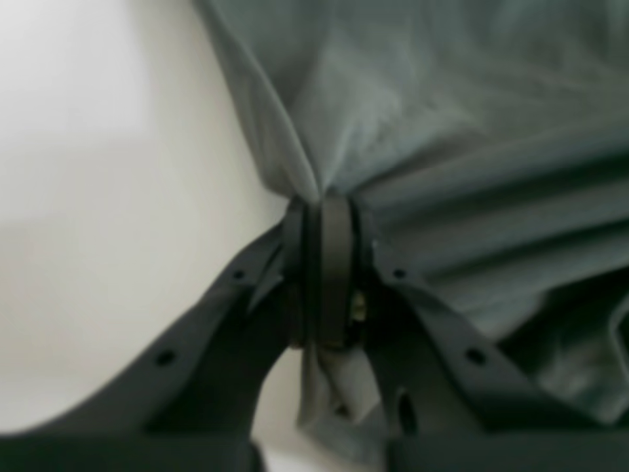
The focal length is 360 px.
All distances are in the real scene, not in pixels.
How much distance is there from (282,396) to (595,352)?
154 millimetres

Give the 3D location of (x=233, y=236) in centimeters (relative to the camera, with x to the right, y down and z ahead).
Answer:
(-3.8, 0.0, 16.9)

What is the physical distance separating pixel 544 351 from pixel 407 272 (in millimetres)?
130

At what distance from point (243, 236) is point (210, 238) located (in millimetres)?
15

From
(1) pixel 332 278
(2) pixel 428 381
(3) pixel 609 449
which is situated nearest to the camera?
(3) pixel 609 449

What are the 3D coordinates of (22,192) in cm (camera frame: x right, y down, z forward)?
(-12.5, -1.9, 15.5)

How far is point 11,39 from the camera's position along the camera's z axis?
0.492ft

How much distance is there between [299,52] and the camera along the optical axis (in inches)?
5.73

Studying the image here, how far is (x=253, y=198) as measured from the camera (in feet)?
0.557

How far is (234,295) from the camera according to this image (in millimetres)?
79

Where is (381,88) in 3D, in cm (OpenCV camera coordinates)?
(2.8, -6.2, 15.0)

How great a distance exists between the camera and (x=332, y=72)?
145mm

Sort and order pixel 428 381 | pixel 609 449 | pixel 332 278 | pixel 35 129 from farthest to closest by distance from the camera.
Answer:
pixel 35 129 > pixel 332 278 > pixel 428 381 > pixel 609 449

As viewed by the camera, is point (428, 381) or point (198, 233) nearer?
point (428, 381)

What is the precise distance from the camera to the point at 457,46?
0.161m

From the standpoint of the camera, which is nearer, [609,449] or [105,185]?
[609,449]

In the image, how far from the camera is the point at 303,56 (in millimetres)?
145

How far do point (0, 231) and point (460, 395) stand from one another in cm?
18.8

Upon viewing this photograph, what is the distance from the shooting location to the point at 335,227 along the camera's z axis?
95 millimetres

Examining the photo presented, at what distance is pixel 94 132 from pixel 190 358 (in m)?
0.139

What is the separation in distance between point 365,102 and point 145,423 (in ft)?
0.432

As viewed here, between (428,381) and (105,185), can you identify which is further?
(105,185)

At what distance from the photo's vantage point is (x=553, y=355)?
0.167 m
